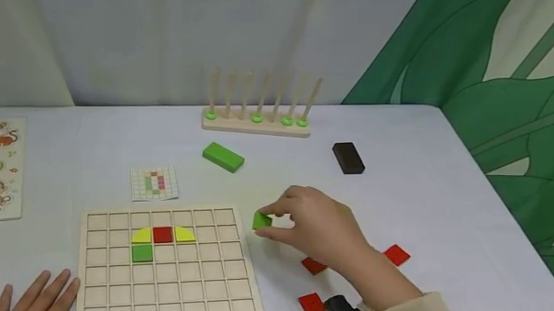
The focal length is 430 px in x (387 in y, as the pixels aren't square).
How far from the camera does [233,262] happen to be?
0.554 meters

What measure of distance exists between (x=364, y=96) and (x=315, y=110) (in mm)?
88

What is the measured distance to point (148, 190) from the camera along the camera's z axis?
60.9cm

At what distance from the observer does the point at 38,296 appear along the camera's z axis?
0.442m

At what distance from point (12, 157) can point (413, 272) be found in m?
0.601

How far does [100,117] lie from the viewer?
2.316 ft

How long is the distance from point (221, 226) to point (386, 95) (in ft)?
1.424

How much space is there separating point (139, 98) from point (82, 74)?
0.115m

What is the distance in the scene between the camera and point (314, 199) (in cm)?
47.8

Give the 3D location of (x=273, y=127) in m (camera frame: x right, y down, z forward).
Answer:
(-0.008, -0.053, 0.761)

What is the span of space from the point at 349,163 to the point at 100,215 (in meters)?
0.398

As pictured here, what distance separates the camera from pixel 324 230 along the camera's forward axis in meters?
0.456

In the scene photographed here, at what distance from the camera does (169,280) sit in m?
0.511

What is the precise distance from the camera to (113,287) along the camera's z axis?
19.05 inches

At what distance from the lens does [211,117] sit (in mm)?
733

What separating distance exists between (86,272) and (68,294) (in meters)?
0.041

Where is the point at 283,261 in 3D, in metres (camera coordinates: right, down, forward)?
(0.009, 0.155, 0.578)

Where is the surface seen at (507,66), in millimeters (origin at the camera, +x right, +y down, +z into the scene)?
(365, -159, 854)
